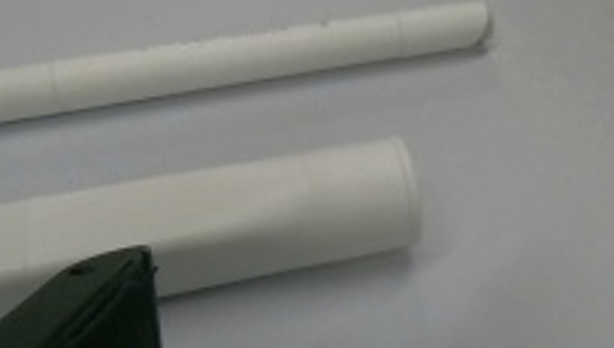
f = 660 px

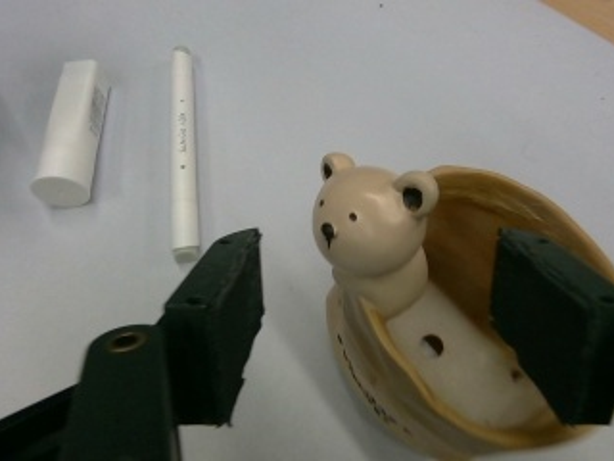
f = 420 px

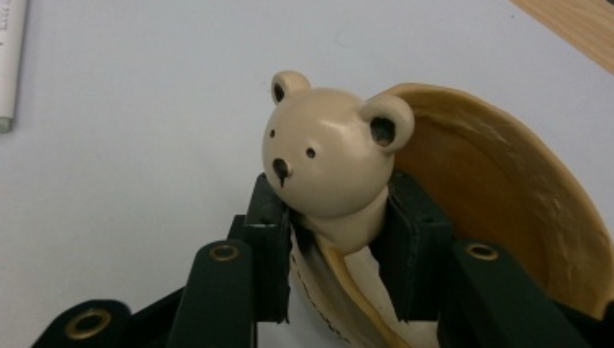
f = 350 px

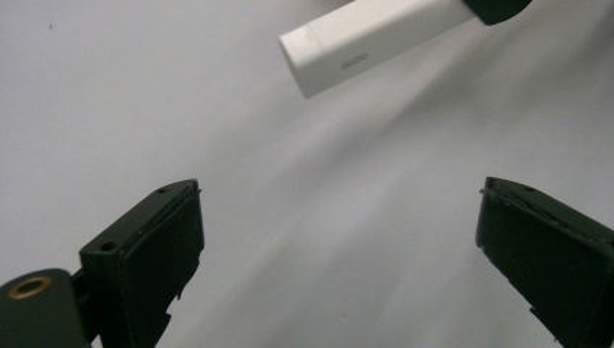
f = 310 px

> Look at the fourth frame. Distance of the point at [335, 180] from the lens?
5.8 inches
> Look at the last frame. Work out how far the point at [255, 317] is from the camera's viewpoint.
4.7 inches
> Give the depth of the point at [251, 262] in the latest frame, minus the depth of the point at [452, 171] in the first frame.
-1.2 inches
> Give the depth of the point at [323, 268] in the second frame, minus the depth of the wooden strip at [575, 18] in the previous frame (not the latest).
-2.8 inches
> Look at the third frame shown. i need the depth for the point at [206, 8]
8.5 inches
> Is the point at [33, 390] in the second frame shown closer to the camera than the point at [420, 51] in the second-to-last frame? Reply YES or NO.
YES
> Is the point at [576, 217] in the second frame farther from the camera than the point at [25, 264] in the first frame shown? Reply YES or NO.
YES
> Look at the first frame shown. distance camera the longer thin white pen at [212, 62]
6.9 inches
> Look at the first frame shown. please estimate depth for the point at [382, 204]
5.1 inches
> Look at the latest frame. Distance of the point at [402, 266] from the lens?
4.9 inches
